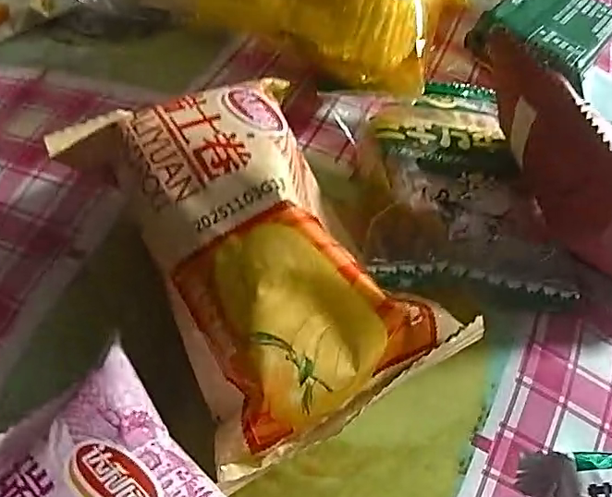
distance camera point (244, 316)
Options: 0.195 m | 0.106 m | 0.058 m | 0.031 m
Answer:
0.106 m
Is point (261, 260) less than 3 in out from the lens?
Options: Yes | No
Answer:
No
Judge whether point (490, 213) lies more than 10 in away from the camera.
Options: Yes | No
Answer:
No
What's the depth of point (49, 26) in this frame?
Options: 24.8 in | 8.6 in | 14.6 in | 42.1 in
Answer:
8.6 in
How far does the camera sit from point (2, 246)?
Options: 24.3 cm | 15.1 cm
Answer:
15.1 cm
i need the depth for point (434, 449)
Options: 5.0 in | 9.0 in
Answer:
5.0 in
